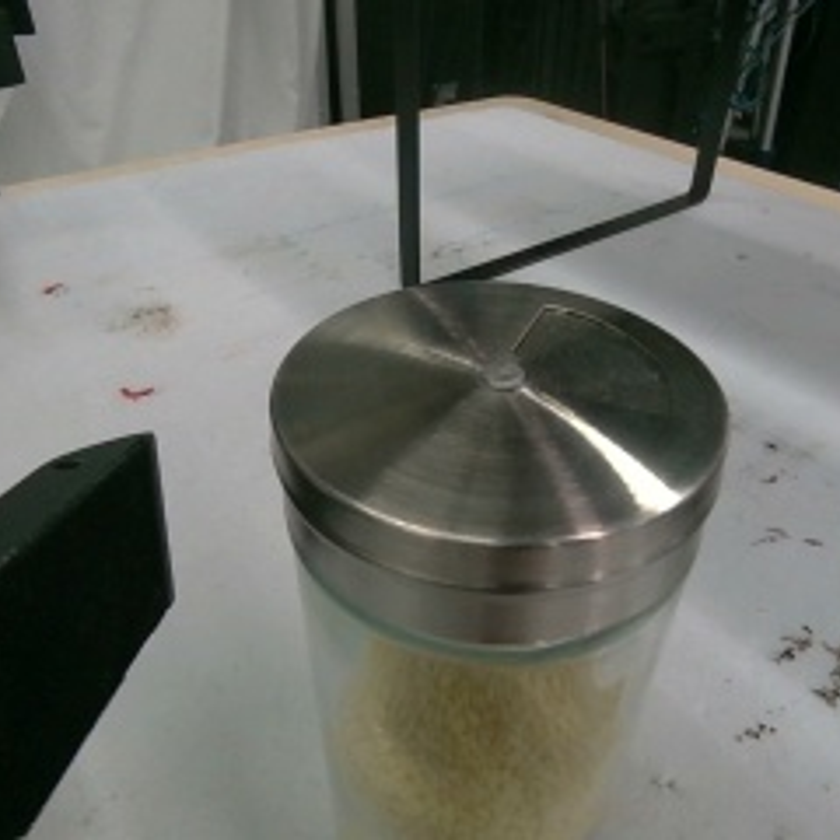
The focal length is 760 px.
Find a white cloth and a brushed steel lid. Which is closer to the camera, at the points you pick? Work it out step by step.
White cloth: pixel (162, 78), depth ≈ 149.4 cm
Brushed steel lid: pixel (502, 414), depth ≈ 7.8 cm
Depths: 7.8 < 149.4
Closer: brushed steel lid
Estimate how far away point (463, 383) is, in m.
0.08
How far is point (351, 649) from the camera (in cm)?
8.3
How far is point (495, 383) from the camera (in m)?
0.08
